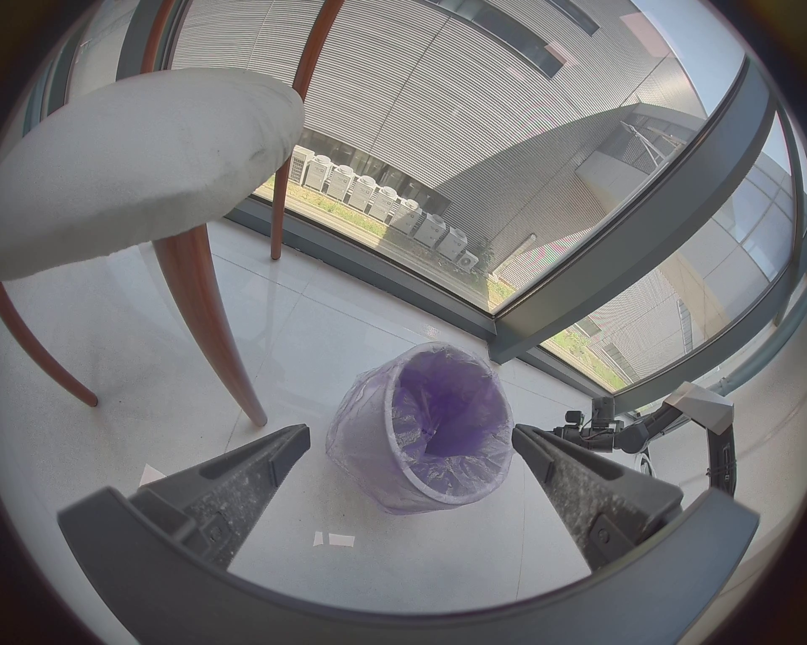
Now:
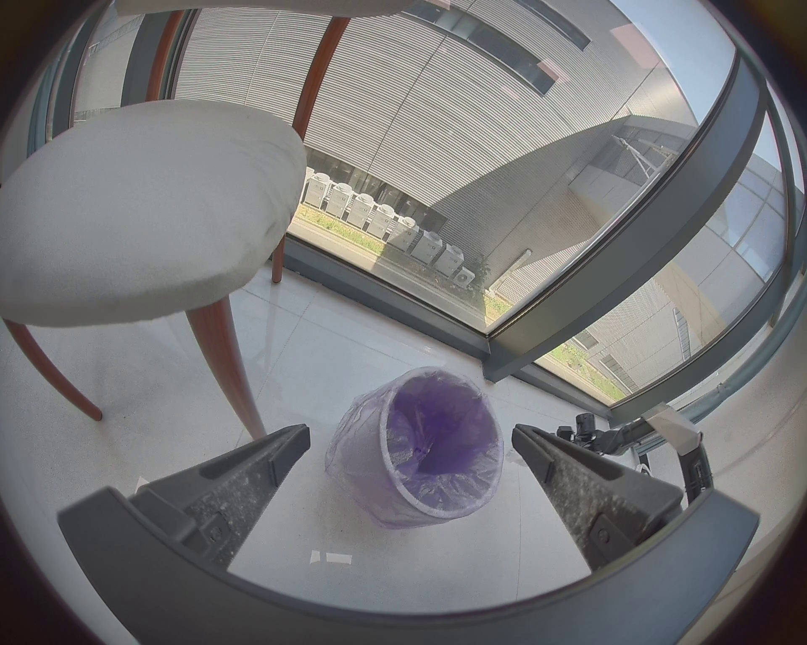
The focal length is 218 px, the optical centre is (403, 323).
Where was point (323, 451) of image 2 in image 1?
[323, 433]
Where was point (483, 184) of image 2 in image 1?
[488, 164]
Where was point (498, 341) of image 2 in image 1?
[504, 322]
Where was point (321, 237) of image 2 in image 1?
[322, 219]
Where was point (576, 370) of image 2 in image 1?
[578, 357]
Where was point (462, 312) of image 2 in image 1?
[465, 294]
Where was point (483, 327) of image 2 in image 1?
[488, 309]
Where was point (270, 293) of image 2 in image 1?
[269, 270]
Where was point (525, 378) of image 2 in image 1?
[531, 361]
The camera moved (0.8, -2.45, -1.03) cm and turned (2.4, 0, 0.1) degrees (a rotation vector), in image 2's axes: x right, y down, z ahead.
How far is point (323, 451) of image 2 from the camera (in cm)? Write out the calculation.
Match in image 1: (323, 433)
Lens distortion: too large to triangulate
Depth: about 39.3 cm
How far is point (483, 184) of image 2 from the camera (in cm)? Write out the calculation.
Match in image 1: (488, 164)
Lens distortion: too large to triangulate
Depth: about 46.1 cm
